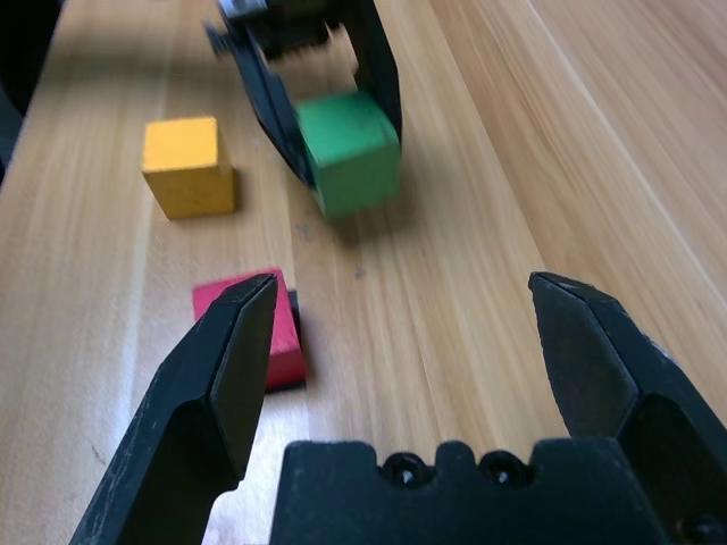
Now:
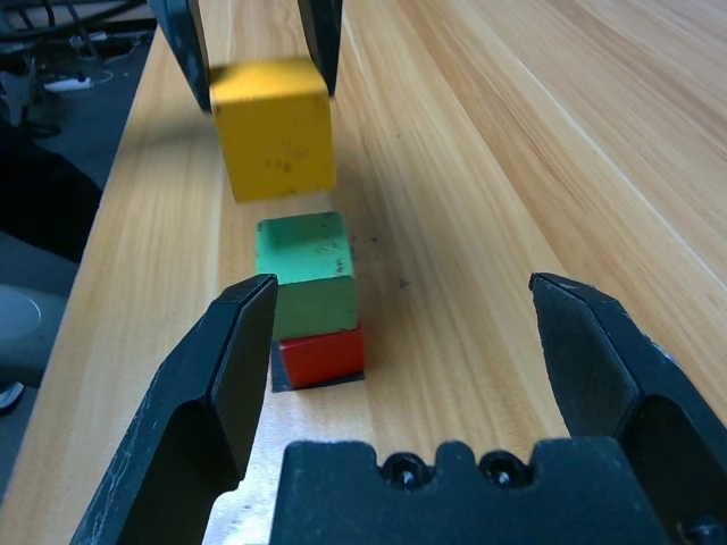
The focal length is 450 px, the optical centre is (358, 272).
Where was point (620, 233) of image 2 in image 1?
[611, 220]
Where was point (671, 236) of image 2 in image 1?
[667, 227]
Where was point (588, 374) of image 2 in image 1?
on the gripper
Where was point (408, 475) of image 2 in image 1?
on the gripper
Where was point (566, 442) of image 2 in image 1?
on the gripper
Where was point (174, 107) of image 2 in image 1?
[110, 31]
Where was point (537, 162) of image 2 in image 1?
[528, 126]
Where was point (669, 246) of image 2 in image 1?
[662, 239]
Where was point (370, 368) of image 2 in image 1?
[313, 375]
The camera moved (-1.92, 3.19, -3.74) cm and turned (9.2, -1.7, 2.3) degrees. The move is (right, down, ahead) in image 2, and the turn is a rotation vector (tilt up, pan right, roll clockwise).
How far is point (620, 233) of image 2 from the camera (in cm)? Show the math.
In image 1: (611, 220)
Lens distortion: small
Without the rotation = (611, 220) rotated by (-9.2, 1.7, -2.3) degrees = (626, 282)
Shift in y = 282 - 233 = 49 px
Pixels from centre = 282 - 272 = 10 px
Depth = (focal length * move down - pixels from centre * move ahead) / shift = (450 * 3.19 - 10 * (-3.74)) / 49 = (1435.5 - (-37.4)) / 49 = 1472.9 / 49 = 30.1 cm
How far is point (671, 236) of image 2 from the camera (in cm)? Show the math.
In image 1: (667, 227)
Lens distortion: small
Without the rotation = (667, 227) rotated by (-9.2, 1.7, -2.3) degrees = (685, 286)
Shift in y = 286 - 236 = 50 px
Pixels from centre = 286 - 272 = 14 px
Depth = (focal length * move down - pixels from centre * move ahead) / shift = (450 * 3.19 - 14 * (-3.74)) / 50 = (1435.5 - (-52.36)) / 50 = 1487.86 / 50 = 29.8 cm
